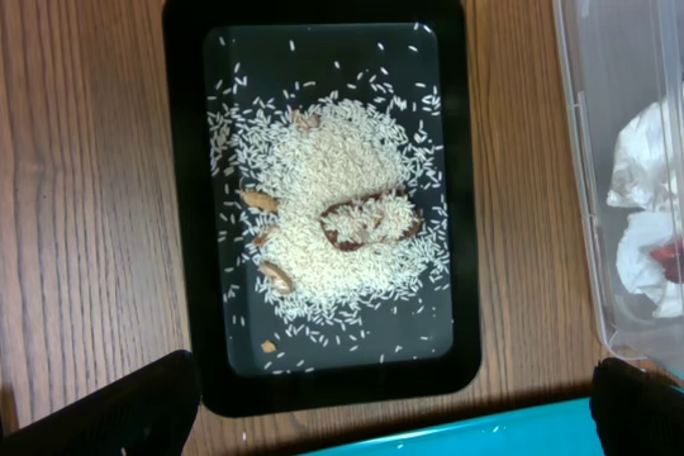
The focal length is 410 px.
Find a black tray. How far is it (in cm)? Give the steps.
Pixel: (435, 366)
Endpoints: (180, 210), (471, 189)
Size in the image = √((471 - 180)² + (210 - 189)²) = 292 px
Real size ≈ 20.8 cm
Distance = focal length × real size / size in the image = 410 × 20.8 / 292 = 29.2 cm
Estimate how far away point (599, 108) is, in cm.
31.2
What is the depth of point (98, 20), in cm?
27.5
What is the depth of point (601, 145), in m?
0.315
